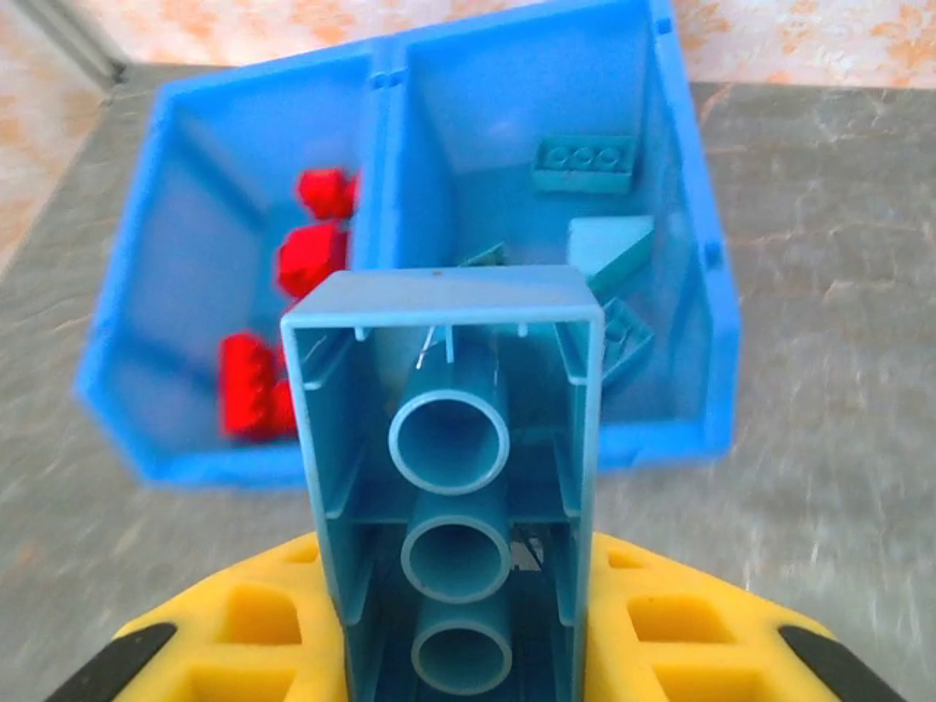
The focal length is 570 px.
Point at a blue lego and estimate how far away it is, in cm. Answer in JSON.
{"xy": [424, 556], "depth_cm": 7.6}
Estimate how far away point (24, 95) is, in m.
0.548
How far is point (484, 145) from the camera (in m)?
0.384
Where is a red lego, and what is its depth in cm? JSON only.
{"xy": [313, 252], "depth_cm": 34.0}
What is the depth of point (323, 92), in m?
0.347
